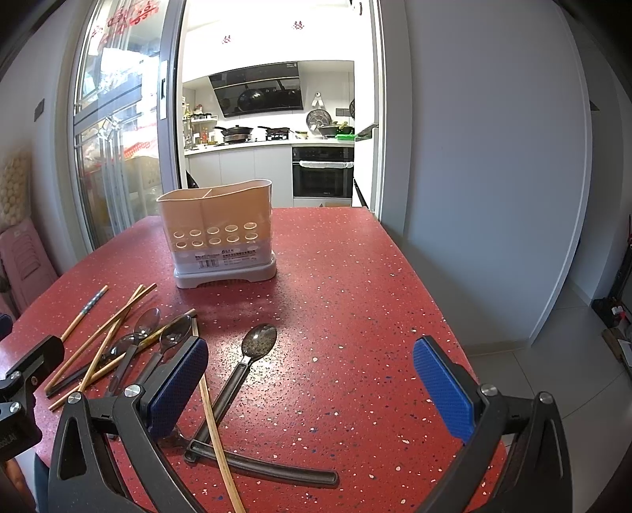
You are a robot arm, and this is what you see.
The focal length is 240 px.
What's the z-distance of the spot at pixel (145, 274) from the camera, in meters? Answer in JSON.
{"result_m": 0.322}
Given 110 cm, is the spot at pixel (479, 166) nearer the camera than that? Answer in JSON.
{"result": true}
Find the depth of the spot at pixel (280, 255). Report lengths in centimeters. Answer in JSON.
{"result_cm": 37.1}
